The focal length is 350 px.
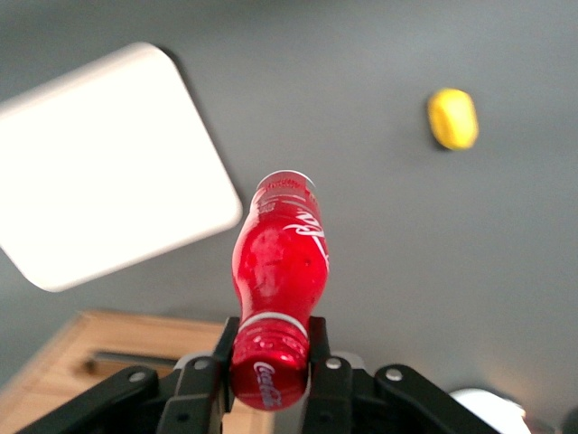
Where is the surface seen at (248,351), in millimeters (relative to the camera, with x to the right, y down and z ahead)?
(-15, 44, 114)

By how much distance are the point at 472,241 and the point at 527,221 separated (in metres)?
0.089

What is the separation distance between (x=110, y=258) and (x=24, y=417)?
226 mm

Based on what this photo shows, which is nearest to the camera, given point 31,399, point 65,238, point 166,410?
point 166,410

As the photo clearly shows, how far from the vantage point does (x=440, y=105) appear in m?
0.447

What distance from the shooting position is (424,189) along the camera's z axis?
524 millimetres

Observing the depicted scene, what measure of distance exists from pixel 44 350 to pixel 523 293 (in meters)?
0.862

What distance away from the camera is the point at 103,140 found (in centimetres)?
48.7

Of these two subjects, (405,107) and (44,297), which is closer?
(405,107)

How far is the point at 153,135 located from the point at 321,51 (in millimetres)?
255

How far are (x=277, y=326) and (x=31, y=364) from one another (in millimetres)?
749

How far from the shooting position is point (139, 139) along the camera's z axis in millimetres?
488

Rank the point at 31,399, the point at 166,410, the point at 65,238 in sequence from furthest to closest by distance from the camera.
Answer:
the point at 65,238 > the point at 31,399 > the point at 166,410

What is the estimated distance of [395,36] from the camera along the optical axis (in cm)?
44.5

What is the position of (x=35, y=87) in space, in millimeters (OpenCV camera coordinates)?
(-344, -173, 459)

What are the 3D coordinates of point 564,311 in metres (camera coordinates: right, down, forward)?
(0.484, 0.168, 0.616)

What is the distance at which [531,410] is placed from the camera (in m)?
0.710

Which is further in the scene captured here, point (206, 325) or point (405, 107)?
point (206, 325)

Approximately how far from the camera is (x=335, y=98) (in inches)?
18.59

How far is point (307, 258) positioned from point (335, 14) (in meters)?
0.390

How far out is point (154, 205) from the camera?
525 mm

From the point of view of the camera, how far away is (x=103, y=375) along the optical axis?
0.488 m
